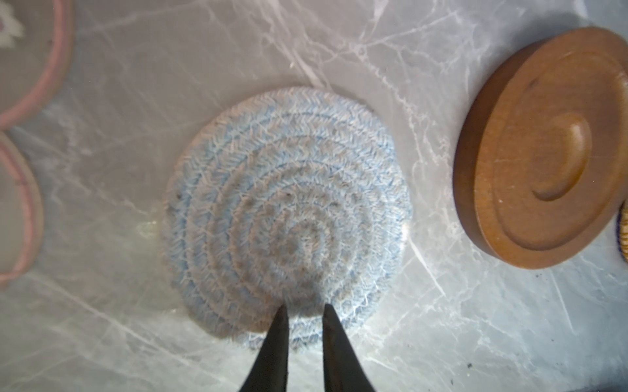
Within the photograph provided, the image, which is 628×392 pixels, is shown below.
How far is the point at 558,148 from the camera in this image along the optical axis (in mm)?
110

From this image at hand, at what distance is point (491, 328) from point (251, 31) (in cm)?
19.7

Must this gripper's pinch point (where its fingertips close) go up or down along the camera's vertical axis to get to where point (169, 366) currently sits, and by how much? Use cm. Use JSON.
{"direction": "down", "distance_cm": 2.1}

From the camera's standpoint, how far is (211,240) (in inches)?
3.33

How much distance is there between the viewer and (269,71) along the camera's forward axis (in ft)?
0.26

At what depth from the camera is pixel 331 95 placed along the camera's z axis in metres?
0.08

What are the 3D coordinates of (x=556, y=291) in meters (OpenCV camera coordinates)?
(0.162, 0.061, 0.143)

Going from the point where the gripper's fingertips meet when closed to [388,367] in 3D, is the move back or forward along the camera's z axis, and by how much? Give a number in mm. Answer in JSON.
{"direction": "forward", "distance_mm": 30}

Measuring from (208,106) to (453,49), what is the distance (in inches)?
4.12

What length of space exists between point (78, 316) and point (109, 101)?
0.254 ft

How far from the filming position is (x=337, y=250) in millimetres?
96

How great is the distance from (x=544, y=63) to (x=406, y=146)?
0.07 m

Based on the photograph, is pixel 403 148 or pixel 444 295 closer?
pixel 403 148

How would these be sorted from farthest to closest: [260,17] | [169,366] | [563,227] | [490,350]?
[490,350], [563,227], [169,366], [260,17]

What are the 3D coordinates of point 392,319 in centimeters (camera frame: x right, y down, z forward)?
(4.7, 6.4, 11.8)

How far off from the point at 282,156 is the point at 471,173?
0.279 ft

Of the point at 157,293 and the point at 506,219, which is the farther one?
the point at 506,219

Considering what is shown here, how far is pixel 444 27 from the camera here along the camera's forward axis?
0.305 feet

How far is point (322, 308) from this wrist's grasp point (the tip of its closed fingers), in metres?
0.01

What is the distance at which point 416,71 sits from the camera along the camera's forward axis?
0.308 feet

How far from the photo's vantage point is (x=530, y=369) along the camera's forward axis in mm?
154

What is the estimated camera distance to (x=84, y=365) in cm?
8.9

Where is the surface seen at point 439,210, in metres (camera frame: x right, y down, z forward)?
(0.067, 0.009, 0.111)

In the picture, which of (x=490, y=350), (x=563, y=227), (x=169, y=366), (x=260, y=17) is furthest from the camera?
(x=490, y=350)

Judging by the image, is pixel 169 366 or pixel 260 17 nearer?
pixel 260 17

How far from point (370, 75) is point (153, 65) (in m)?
0.08

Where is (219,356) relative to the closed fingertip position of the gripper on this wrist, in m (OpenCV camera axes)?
(-0.039, 0.020, 0.007)
